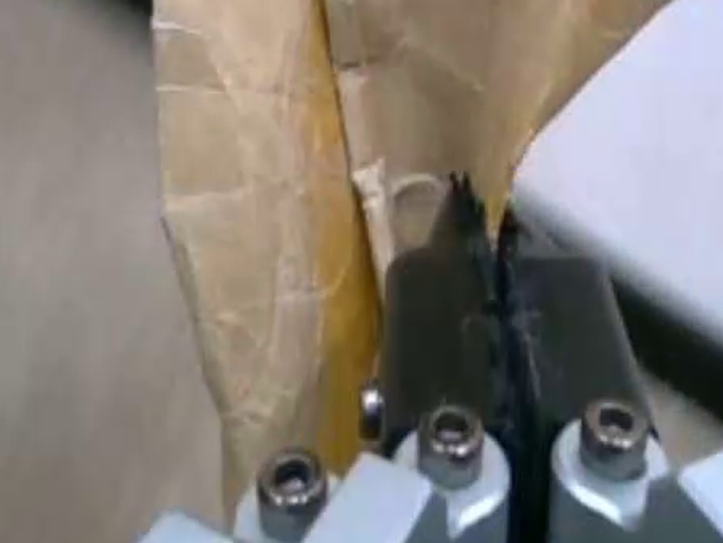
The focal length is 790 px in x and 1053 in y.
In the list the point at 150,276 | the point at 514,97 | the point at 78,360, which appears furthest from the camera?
the point at 150,276

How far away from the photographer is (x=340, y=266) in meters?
0.147

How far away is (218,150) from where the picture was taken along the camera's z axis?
0.137m

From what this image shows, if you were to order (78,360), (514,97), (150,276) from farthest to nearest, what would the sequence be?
(150,276)
(78,360)
(514,97)

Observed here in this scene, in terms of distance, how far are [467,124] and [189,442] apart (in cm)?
28.7

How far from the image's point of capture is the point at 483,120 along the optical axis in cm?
14.0

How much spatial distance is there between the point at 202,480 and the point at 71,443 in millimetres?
61

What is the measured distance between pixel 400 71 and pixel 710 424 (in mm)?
466

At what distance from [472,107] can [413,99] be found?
0.012 m

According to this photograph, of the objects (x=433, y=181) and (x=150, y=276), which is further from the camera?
(x=150, y=276)

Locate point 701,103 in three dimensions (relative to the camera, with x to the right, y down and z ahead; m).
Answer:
(0.213, -0.079, 0.477)

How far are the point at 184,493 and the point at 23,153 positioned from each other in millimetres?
233

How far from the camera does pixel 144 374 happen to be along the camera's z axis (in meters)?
0.416

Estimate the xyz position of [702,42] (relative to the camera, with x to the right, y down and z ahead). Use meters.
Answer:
(0.210, -0.105, 0.465)

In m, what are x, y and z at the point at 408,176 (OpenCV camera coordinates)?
(0.009, -0.014, 0.147)

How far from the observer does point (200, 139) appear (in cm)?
13.6

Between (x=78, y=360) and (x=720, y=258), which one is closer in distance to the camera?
(x=78, y=360)

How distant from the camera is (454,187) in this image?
145mm

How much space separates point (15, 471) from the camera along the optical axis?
1.157ft

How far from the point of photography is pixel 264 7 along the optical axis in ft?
0.453

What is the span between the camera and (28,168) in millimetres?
502

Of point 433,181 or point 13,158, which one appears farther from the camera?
point 13,158
